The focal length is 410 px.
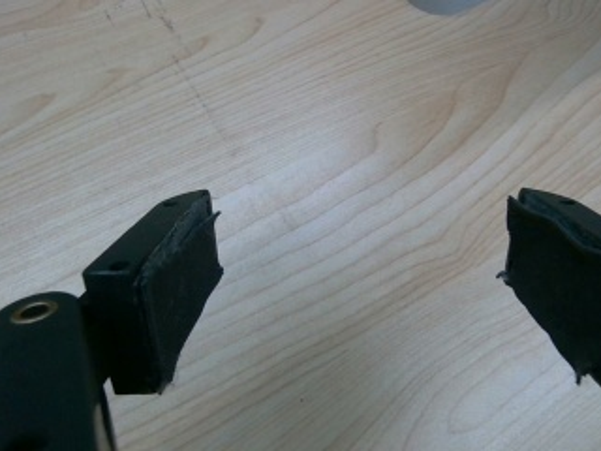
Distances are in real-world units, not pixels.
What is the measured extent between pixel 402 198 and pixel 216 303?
0.311 feet

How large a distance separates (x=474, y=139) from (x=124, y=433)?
19.8 cm

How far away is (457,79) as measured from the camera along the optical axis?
0.717 feet

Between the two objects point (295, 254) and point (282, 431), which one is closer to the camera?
point (282, 431)

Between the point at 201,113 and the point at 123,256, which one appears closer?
the point at 123,256

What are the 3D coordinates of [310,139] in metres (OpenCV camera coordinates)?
(0.006, -0.042, 0.202)

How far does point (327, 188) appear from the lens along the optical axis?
0.623 feet

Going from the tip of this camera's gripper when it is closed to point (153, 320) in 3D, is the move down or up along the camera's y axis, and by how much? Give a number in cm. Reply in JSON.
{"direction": "down", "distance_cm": 2.2}

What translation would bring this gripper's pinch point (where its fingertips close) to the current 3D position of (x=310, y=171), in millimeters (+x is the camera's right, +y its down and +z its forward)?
(-9, -21, 87)

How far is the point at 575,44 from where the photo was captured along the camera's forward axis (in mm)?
232

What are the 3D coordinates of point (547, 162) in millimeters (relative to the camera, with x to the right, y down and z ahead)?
(126, -32, 196)

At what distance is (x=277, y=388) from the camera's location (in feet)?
0.51

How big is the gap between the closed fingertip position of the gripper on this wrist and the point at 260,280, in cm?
7.7

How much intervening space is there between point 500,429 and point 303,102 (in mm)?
171

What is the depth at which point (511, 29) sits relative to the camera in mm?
236

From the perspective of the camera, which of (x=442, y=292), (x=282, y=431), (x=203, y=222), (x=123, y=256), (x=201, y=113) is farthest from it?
(x=201, y=113)

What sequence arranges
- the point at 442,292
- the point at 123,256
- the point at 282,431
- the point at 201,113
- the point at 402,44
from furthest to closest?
the point at 402,44 > the point at 201,113 > the point at 442,292 > the point at 282,431 > the point at 123,256

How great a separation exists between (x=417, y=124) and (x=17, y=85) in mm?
202

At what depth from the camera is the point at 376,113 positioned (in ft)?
0.68

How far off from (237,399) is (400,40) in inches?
8.07

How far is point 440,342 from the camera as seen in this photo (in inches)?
6.30

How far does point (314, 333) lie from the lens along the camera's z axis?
162mm

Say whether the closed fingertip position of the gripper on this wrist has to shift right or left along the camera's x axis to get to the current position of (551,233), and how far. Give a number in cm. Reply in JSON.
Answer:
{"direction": "right", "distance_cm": 3.9}

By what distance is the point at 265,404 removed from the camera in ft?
0.50

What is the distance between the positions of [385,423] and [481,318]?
58 millimetres

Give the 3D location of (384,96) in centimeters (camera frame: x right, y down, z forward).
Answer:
(4.5, -6.8, 21.3)

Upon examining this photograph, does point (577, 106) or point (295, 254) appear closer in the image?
point (295, 254)
